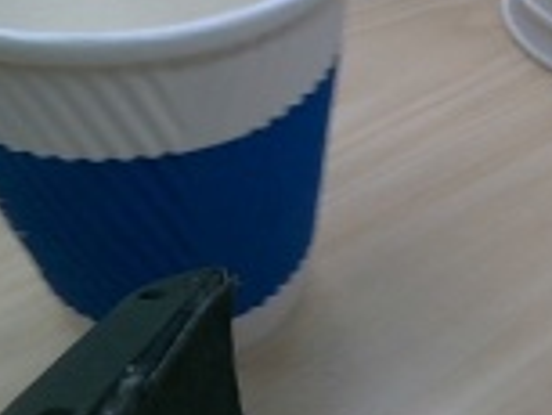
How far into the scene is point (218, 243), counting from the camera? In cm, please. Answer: The camera is separated from point (218, 243) by 14.4 cm.
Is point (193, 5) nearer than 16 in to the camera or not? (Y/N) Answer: Y
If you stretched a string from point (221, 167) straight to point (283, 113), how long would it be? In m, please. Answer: The straight-line distance between point (221, 167) and point (283, 113) is 0.013 m.
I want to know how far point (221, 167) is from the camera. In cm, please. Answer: In camera coordinates, point (221, 167) has a depth of 12.9 cm.
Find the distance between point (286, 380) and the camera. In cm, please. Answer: Point (286, 380) lies at roughly 17.2 cm from the camera.
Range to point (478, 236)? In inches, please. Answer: From the viewpoint of this photo, point (478, 236) is 7.9 in away.
